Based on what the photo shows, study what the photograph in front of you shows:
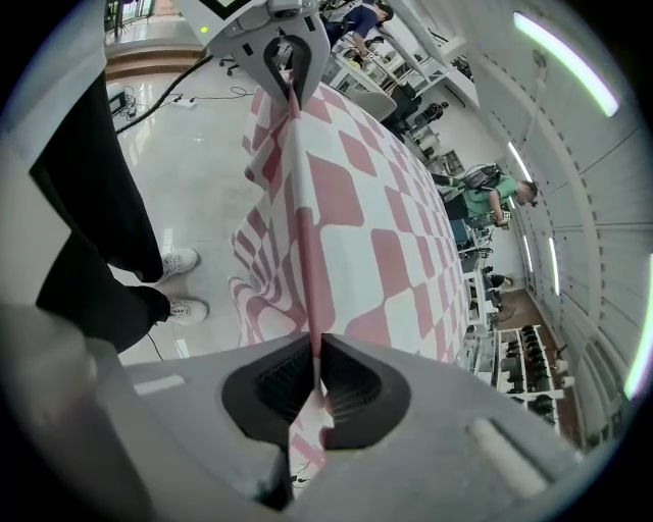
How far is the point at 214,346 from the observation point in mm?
630

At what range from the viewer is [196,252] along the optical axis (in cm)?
71.4

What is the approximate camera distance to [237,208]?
91.1 cm

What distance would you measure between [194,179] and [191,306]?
81.5 cm

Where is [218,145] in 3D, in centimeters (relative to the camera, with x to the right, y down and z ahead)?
(-84.2, -88.5, 91.0)

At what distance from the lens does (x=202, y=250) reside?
739 millimetres

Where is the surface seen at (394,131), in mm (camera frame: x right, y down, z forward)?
(1095, -1983, 1892)

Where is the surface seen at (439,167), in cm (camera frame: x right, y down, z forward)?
(388.0, -301.8, 405.2)

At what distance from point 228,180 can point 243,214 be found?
0.29 metres

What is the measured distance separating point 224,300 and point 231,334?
7.56 inches

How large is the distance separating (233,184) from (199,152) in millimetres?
412

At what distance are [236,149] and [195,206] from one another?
0.60 m

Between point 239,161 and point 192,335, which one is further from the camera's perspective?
point 239,161

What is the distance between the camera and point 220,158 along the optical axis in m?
0.91

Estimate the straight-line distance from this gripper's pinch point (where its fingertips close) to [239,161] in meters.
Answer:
1.34

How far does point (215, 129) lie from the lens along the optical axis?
2.989 ft

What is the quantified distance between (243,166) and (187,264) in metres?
0.81

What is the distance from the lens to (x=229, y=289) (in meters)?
0.76

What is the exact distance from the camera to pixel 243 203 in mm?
939

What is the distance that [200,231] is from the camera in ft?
2.48

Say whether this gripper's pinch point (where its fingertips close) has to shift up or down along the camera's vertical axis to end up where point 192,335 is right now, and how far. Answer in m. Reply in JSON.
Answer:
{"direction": "down", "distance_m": 0.355}
